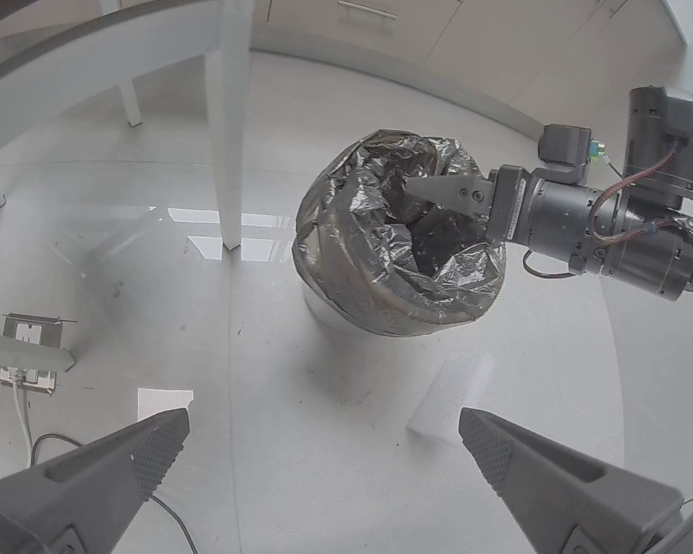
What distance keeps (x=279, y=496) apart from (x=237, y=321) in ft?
0.923

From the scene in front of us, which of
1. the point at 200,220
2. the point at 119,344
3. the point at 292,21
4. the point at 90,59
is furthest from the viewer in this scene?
the point at 292,21

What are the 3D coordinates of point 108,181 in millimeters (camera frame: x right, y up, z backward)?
(-443, 182, -416)

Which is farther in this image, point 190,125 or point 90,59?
point 190,125

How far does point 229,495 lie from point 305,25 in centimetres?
100.0

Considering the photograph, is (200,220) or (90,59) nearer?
(90,59)

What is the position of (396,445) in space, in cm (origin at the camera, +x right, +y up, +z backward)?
(9.1, -28.9, -45.3)

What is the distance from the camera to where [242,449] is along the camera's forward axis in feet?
1.199

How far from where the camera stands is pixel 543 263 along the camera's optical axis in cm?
79.8

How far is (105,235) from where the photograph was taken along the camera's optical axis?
38.8cm

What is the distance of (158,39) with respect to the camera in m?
0.112

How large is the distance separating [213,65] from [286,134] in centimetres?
46.0

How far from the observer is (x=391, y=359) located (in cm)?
50.4

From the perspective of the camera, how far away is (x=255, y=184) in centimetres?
52.9

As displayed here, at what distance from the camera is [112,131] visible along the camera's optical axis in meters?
0.446

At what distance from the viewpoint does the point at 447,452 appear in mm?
483

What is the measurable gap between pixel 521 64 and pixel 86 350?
127.8 centimetres

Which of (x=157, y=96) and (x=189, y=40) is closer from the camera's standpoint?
(x=189, y=40)

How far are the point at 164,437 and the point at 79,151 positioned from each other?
0.659 meters

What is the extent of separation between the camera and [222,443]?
35.8cm

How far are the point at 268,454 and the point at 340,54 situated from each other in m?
0.997

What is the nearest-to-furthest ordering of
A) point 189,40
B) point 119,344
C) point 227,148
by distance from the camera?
point 189,40 < point 227,148 < point 119,344

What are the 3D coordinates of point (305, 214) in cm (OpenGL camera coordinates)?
(-4.1, 6.4, -28.7)
